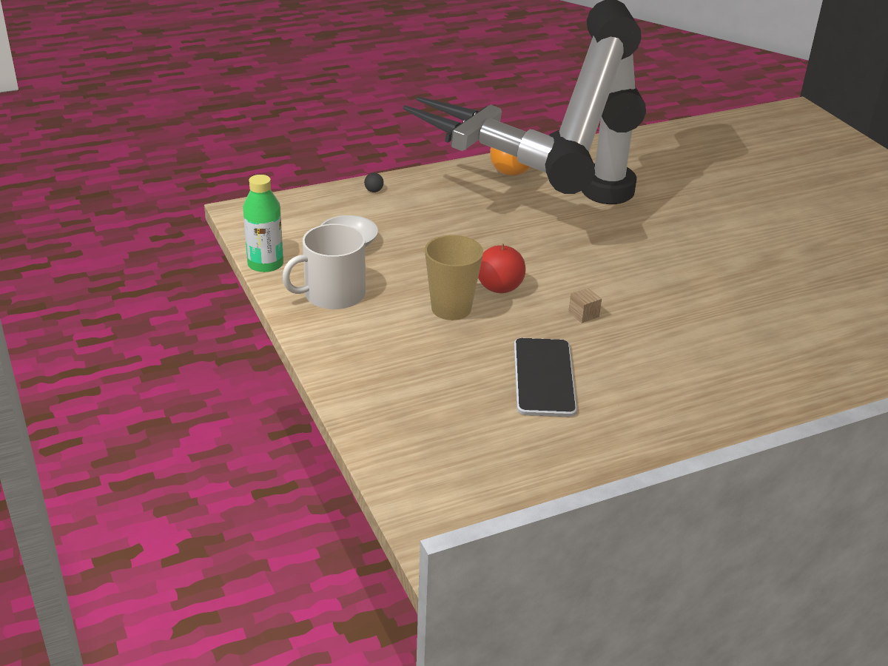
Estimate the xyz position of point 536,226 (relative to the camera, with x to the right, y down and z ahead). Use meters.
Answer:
(0.147, -0.169, 1.808)

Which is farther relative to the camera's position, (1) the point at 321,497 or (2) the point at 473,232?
(1) the point at 321,497

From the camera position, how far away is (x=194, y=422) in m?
2.436

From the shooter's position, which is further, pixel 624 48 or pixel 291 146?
pixel 291 146

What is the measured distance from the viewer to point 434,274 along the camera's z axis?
1550 mm

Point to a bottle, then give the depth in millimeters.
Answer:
[263, 226], 1631 millimeters

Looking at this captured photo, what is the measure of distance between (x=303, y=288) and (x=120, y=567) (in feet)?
2.664

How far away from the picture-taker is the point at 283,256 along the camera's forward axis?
169.2 centimetres

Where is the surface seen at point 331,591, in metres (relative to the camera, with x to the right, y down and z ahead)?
(-0.206, 0.473, 2.074)

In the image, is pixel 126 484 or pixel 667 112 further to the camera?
pixel 667 112

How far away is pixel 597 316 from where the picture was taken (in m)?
1.609

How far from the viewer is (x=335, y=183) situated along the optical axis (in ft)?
6.230

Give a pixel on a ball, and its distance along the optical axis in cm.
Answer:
(374, 182), 185.8 cm

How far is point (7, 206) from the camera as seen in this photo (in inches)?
123.52

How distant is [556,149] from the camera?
5.409ft

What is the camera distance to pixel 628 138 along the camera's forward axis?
1.829 meters

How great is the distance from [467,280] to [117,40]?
3.000 metres

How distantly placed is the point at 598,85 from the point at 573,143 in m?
0.104

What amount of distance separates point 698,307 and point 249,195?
0.667 m
